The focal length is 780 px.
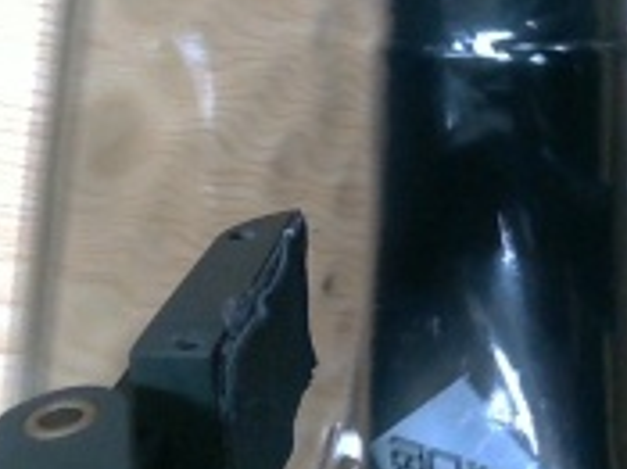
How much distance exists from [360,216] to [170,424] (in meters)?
0.09

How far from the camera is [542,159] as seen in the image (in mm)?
100

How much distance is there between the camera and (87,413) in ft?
0.23

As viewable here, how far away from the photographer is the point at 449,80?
10.2 centimetres

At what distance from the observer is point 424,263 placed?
0.11 meters

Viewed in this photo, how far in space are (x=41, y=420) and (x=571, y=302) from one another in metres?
0.07

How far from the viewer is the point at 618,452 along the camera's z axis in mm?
109

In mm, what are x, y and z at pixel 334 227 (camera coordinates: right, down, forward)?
(5, -2, 159)

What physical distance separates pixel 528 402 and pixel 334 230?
2.45 inches

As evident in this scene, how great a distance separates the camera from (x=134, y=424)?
0.07 m

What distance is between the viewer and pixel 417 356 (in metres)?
0.12

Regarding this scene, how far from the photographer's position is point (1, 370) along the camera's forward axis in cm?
22.8

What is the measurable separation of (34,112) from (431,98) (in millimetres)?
133

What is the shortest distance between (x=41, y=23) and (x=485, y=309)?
14.5 centimetres

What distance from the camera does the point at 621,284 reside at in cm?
10.5

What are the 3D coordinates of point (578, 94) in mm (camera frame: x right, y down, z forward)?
(34, -18, 97)

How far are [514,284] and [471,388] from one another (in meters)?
0.02

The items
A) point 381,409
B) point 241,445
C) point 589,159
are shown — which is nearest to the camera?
point 241,445

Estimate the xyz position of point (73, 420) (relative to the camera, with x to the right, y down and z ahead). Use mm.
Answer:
(-20, 16, 72)

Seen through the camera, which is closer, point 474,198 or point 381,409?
point 474,198

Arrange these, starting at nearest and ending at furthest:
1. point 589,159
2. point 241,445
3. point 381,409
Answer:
point 241,445 < point 589,159 < point 381,409
